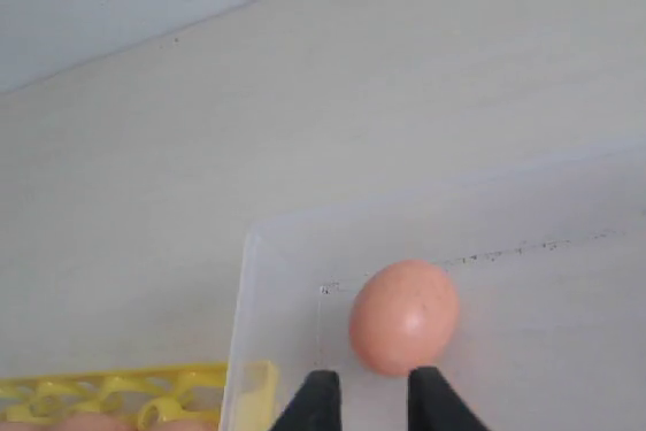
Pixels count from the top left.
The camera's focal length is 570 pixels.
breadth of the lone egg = 1.8 inches
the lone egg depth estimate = 9.0 inches
